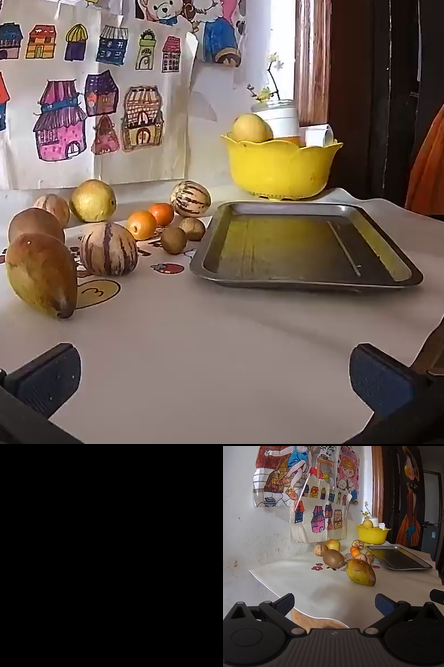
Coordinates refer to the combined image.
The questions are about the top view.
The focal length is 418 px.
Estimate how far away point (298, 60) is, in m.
0.748
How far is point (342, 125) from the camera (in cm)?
79.9
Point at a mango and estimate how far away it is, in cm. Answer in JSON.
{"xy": [41, 274], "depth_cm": 26.6}
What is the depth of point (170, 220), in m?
0.516
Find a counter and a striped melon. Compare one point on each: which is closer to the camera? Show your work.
Counter: pixel (266, 337), depth ~ 26.8 cm
Striped melon: pixel (108, 249), depth ~ 34.2 cm
Depths: 26.8 < 34.2
Answer: counter
